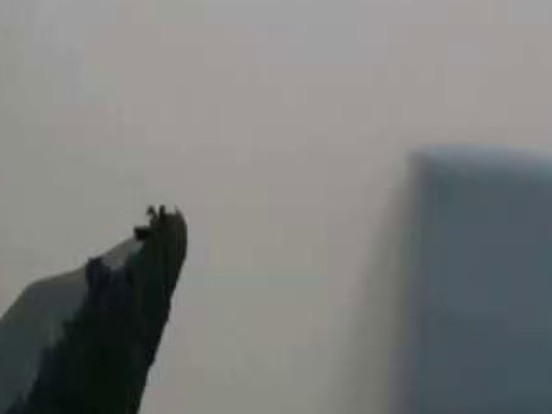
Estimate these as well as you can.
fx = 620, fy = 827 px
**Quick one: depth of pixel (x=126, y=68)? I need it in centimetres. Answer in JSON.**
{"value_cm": 105.4}

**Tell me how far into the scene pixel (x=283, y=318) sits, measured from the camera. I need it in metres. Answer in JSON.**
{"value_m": 1.099}

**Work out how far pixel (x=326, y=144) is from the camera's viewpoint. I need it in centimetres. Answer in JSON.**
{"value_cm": 106.0}

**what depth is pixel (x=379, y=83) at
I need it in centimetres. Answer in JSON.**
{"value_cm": 104.4}

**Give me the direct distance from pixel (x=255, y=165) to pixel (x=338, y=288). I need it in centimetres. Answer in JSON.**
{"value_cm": 21.8}

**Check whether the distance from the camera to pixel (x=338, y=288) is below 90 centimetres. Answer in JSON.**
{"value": false}

